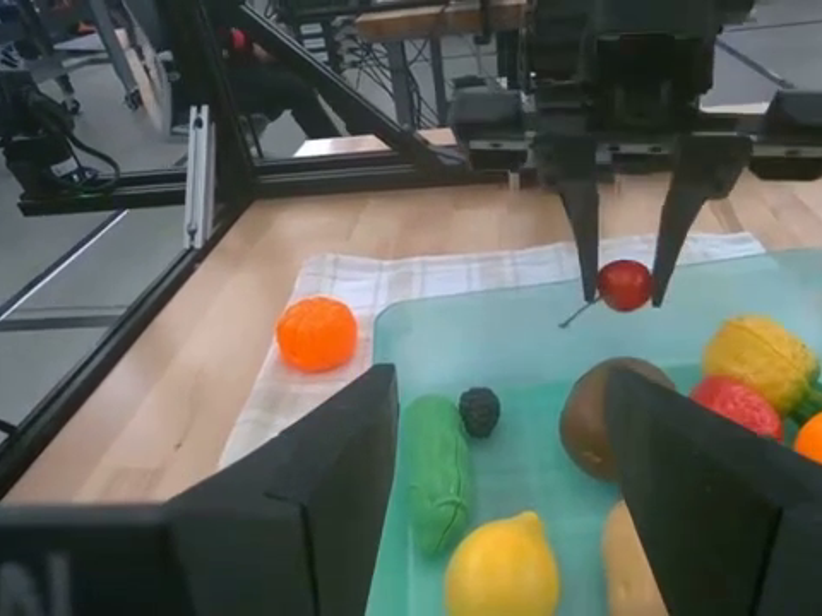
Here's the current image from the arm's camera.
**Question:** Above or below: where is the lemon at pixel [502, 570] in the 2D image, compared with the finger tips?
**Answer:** below

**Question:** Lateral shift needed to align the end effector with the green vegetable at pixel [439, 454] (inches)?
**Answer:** left by 0.7

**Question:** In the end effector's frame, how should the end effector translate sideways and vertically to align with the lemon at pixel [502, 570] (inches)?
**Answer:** right by 0.3 and down by 4.2

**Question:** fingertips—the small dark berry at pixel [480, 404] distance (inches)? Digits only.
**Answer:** 7.7

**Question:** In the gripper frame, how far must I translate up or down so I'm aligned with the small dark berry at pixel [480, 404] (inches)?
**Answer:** down by 4.0

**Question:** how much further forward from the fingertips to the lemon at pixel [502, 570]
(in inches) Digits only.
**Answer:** 2.3

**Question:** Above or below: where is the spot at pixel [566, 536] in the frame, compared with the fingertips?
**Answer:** below

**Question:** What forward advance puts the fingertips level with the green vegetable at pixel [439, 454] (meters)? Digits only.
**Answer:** 0.130

